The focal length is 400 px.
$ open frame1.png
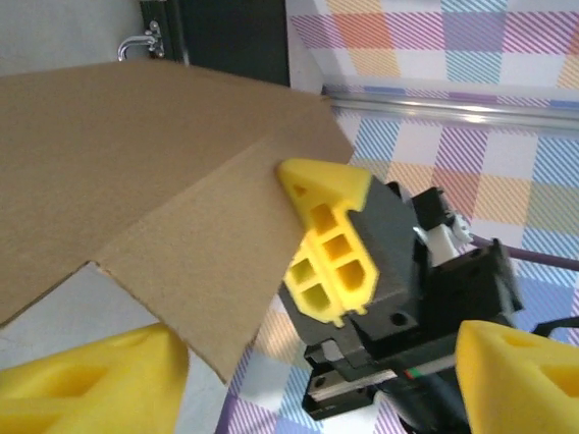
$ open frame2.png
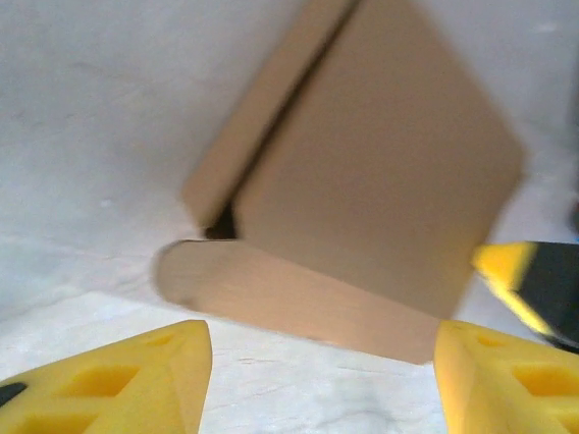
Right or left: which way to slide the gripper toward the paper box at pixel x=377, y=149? Right.
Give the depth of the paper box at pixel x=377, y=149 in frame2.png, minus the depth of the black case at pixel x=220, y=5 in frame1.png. -226 mm.
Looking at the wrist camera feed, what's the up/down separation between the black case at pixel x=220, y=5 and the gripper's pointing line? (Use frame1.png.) 64 mm up.
